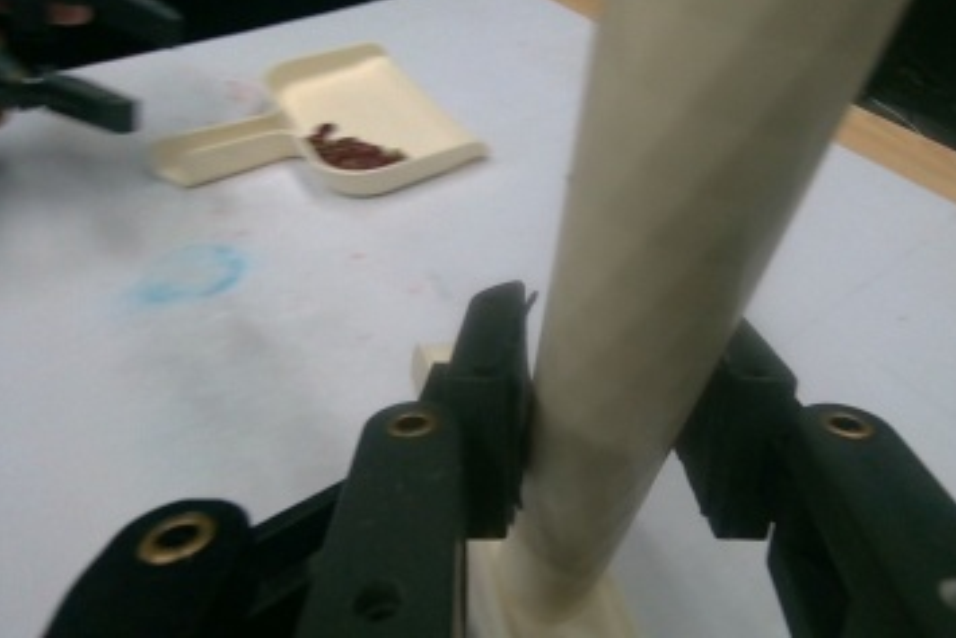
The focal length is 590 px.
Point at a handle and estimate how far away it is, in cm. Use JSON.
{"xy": [197, 157], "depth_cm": 36.2}
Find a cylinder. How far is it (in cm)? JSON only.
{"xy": [709, 170], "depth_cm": 5.4}
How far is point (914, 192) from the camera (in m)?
0.365
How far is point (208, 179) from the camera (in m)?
0.365
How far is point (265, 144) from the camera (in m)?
0.371
